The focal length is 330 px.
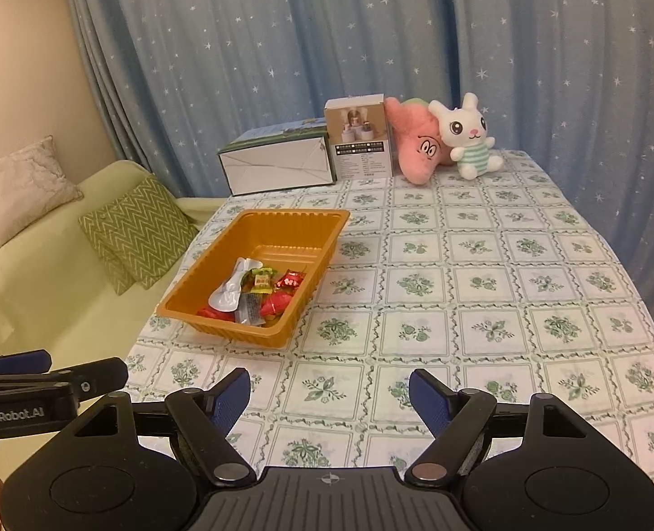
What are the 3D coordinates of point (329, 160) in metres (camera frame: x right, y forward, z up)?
(0.006, 0.747, 0.239)

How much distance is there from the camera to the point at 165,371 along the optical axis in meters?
0.43

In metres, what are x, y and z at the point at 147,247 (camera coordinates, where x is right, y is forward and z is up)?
(-0.721, 1.222, 0.084)

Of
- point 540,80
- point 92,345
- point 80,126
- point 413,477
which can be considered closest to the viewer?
point 413,477

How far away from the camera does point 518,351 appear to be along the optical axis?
0.35 metres

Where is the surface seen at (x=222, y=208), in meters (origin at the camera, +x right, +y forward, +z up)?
(-0.256, 0.798, 0.142)

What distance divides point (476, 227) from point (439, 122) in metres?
0.27

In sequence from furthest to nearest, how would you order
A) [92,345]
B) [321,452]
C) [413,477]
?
[92,345] → [321,452] → [413,477]

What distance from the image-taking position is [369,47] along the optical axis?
835 mm

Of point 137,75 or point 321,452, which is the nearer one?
point 321,452

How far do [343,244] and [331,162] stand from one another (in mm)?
262

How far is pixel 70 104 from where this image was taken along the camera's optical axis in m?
1.17

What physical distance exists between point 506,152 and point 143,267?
131.6 centimetres

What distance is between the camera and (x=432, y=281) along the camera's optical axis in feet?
1.54

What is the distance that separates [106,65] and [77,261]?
0.92m

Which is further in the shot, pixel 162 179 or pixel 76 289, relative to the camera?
pixel 162 179

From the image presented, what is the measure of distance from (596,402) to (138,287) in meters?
1.43

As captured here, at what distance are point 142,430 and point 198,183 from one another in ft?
5.08

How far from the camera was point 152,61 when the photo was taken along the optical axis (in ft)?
3.60

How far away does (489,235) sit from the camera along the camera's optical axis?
52.4 centimetres

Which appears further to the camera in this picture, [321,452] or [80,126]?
[80,126]

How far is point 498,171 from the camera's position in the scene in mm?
705

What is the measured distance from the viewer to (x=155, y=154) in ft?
4.59
